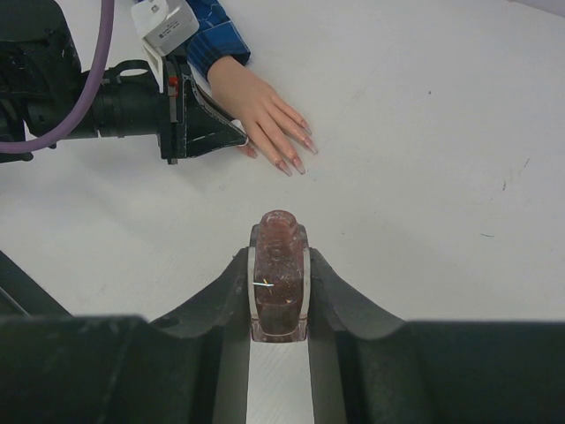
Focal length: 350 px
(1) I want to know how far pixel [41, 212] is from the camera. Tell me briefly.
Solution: Its depth is about 45.5 centimetres.
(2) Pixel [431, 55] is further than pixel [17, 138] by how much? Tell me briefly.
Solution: Estimated 19.2 centimetres.
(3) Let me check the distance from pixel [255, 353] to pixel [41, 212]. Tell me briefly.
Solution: ~34.3 centimetres
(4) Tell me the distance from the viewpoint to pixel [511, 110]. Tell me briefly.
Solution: Close to 43.4 centimetres.
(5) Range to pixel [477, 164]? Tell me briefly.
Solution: That's 41.3 centimetres.
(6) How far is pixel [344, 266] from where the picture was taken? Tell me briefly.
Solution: 38.7 centimetres.
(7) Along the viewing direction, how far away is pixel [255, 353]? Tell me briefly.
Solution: Its depth is about 36.4 centimetres.
